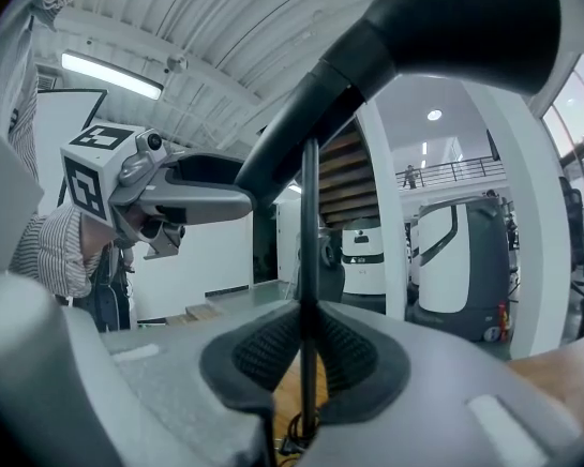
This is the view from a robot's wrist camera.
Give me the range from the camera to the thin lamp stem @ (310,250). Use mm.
about 105 mm
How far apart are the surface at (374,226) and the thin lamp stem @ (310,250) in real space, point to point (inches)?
about 68.4 in
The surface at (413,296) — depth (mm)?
about 1588 mm
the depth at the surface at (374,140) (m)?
about 1.008 m
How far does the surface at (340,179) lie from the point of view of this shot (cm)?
about 230.9 cm
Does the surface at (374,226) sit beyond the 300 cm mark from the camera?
no
